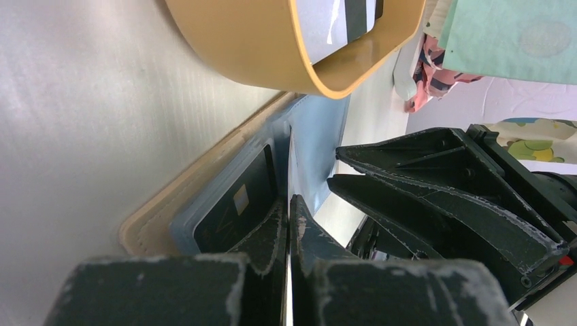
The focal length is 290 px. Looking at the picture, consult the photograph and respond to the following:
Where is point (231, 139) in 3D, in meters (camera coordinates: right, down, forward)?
(-0.024, -0.010, 0.117)

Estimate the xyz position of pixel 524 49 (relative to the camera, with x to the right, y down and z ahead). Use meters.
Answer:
(0.199, -0.098, 0.250)

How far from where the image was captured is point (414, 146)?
0.665ft

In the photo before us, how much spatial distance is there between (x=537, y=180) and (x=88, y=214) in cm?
21.2

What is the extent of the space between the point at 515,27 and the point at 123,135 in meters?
0.317

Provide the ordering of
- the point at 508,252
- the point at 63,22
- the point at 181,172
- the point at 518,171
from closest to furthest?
the point at 63,22
the point at 181,172
the point at 508,252
the point at 518,171

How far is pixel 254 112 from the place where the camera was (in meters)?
0.128

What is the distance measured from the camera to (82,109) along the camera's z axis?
6.8 centimetres

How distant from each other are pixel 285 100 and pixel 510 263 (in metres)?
0.148

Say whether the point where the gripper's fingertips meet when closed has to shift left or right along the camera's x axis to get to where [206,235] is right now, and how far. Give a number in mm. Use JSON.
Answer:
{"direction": "left", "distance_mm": 29}

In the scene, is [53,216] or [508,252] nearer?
[53,216]

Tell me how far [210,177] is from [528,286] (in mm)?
164

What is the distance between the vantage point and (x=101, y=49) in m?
0.068

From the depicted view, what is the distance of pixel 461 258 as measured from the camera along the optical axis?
0.176 meters

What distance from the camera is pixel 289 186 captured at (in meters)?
0.150

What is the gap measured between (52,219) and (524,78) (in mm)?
326

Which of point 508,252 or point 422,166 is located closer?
point 508,252

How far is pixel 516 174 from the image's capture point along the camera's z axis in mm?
169

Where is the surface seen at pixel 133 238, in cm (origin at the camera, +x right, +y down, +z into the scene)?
(-4.8, 2.2, 8.8)

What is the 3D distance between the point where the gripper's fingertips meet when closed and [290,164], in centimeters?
1.8

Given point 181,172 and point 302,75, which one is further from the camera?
point 181,172

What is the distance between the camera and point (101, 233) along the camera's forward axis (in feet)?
0.258

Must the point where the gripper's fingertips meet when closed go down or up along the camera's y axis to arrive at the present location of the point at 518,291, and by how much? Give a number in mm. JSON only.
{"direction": "down", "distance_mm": 48}

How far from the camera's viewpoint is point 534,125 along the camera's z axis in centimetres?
28.7

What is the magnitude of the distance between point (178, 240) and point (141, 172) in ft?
0.091

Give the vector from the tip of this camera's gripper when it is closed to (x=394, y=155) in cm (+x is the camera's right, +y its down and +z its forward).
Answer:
(7.1, -2.4, 4.9)

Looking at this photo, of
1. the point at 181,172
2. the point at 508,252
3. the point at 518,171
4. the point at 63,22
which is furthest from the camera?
the point at 518,171
